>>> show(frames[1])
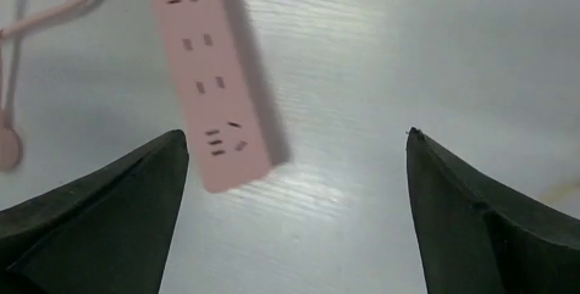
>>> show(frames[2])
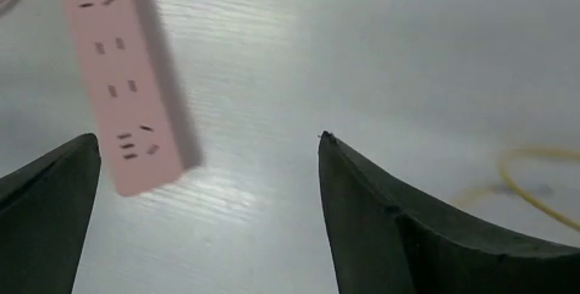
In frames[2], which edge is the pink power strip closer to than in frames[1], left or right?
left

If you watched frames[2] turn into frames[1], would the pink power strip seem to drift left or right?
right

